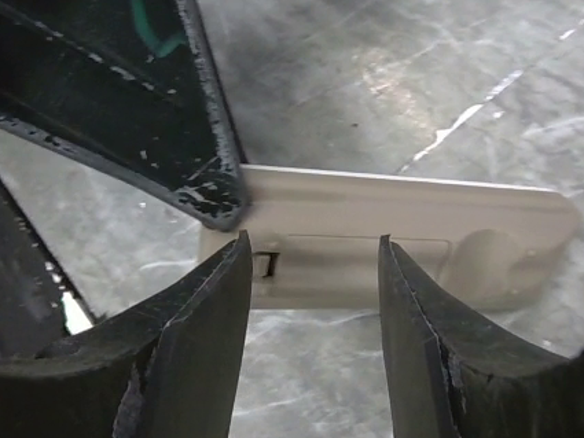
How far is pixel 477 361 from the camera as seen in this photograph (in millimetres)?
69

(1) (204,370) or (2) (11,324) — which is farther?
(2) (11,324)

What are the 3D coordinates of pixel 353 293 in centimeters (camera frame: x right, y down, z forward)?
(2.0, 2.3, 17.3)

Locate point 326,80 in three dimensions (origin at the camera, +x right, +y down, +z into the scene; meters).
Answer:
(0.015, -0.061, 0.236)

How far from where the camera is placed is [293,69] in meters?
0.239

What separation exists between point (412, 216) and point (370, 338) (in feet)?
0.260

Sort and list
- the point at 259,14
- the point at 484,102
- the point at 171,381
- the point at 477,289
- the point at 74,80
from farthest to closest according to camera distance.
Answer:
the point at 259,14 → the point at 484,102 → the point at 477,289 → the point at 74,80 → the point at 171,381

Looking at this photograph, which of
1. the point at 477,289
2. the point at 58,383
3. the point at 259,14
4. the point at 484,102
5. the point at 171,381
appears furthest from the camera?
the point at 259,14

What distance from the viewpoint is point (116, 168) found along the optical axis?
0.463 ft

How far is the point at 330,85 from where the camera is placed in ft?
0.772

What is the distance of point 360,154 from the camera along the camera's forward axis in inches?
9.13

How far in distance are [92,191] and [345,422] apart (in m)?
0.153

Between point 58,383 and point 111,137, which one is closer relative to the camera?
point 58,383

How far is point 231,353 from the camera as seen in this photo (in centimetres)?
12.9

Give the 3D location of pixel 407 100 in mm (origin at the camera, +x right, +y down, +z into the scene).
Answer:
(50, -51, 228)

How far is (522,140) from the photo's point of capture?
219mm

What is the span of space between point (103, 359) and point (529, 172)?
0.633 feet

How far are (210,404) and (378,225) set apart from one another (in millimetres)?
79

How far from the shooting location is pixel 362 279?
172 millimetres

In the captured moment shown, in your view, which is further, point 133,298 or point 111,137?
point 133,298

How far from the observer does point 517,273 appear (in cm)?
18.6

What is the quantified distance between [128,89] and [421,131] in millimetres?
132

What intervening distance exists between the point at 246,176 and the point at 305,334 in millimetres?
101
